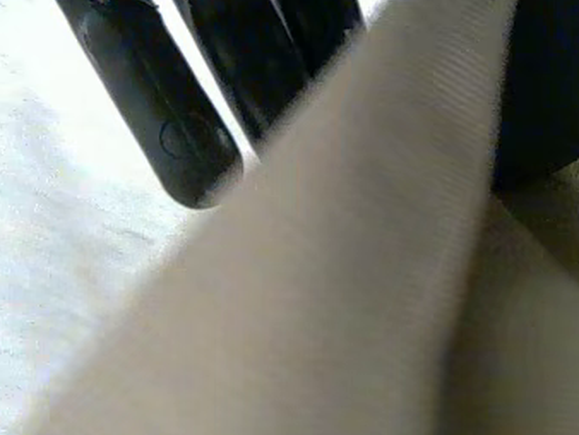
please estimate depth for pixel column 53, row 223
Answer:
61.2 cm
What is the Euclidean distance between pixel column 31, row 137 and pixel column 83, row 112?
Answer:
5.3 cm
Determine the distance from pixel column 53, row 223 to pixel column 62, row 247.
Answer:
2.3 cm
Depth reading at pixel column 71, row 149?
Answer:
63.8 cm
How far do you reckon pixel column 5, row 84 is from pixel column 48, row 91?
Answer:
3.5 cm
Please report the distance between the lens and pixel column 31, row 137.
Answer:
62.6 cm
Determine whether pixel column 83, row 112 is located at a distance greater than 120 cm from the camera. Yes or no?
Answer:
No
